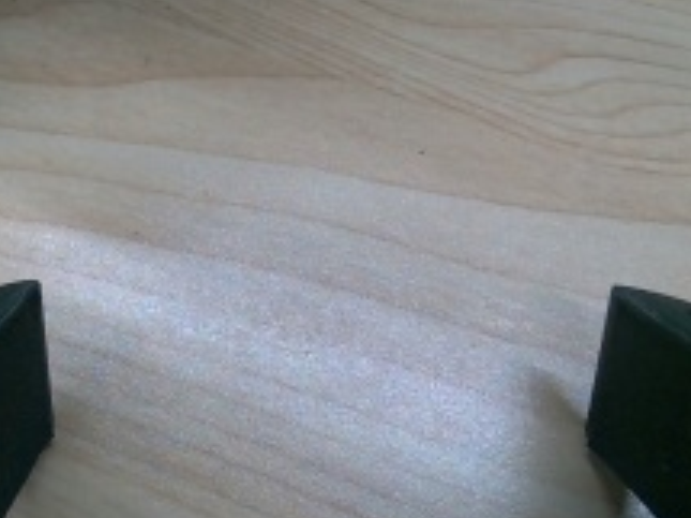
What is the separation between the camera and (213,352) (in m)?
0.144

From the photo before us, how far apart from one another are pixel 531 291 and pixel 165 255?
0.264 feet

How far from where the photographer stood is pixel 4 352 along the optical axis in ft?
0.263

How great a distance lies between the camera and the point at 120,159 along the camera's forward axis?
0.539ft

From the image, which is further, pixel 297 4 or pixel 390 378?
pixel 297 4

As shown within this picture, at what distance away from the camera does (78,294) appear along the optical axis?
5.80 inches

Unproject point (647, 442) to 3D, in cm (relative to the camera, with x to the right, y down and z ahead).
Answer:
(3.8, 2.4, 9.4)

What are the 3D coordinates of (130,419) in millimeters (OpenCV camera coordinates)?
(-43, 32, 135)

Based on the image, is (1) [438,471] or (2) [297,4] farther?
(2) [297,4]

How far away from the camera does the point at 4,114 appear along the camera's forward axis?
0.551ft

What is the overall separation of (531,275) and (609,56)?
7.0cm

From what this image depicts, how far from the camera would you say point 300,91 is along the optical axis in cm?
17.8

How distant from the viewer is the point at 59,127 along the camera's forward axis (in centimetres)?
16.7

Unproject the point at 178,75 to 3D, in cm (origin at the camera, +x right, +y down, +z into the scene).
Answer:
(-4.3, -4.7, 17.8)

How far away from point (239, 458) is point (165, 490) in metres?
0.015

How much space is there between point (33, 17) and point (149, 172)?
64 millimetres

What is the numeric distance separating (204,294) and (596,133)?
0.337 ft

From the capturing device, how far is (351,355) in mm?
146

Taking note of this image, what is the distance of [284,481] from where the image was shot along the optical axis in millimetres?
133

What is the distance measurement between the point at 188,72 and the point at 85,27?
3.4 centimetres

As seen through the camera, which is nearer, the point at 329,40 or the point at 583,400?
the point at 583,400
